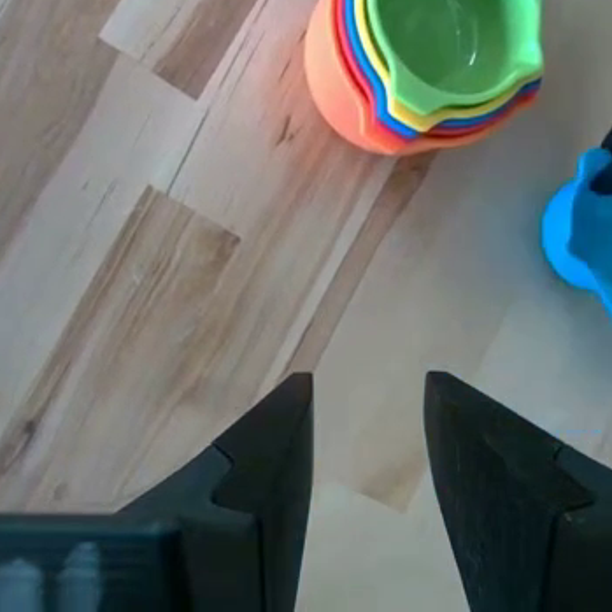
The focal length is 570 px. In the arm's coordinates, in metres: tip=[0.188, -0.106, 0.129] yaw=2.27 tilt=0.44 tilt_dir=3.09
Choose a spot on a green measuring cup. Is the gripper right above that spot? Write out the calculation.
Green measuring cup: at (455, 27)
Spot straight below the gripper: (247, 335)
Gap right in the picture ≈ 0.075 m
Gap up in the picture ≈ 0.121 m
Picture right, in the arm's axes = (cos(yaw), sin(yaw)) = (cos(2.27), sin(2.27)) = (-0.644, 0.765)
Picture up, in the arm's axes = (-sin(yaw), cos(yaw)) = (-0.765, -0.644)
Move = gap right × picture right + gap up × picture up = 0.075 × (-0.644, 0.765) + 0.121 × (-0.765, -0.644) = (-0.141, -0.021) m
New position = tip + move = (0.188, -0.106) + (-0.141, -0.021) = (0.047, -0.127) m
Distance to move = √((-0.141)² + (-0.021)²) = 0.143 m
Lined up (within 0.02 m)? 0.143 ≥ 0.02, so no
